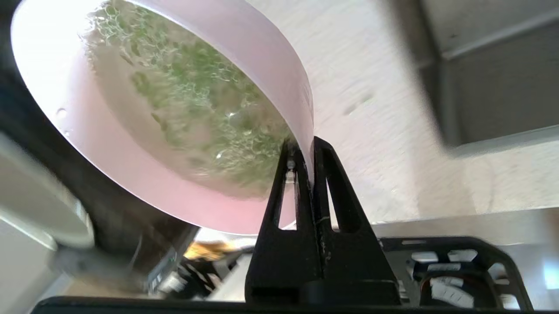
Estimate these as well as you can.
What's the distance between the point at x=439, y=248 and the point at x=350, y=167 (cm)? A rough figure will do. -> 19 centimeters.
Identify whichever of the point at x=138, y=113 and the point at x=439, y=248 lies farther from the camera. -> The point at x=439, y=248.
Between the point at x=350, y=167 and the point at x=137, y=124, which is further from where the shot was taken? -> The point at x=350, y=167.
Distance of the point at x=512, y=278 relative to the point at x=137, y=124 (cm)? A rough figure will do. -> 48 centimeters.
